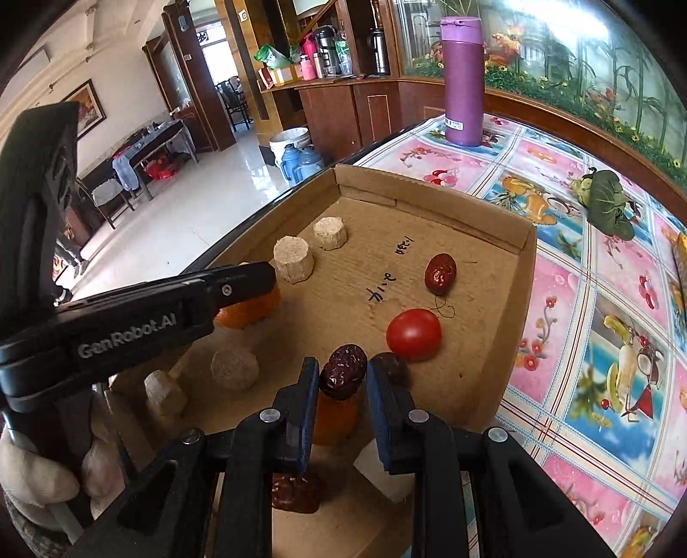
Looking at this photo, what's the depth of the dark red date at x=343, y=371? Use inches. 4.6
Would the point at x=228, y=337 be more than 4 inches from the camera in this shot? yes
Now determine: the point at x=563, y=233 or the red tomato at x=413, y=334, which is farther from the camera? point at x=563, y=233
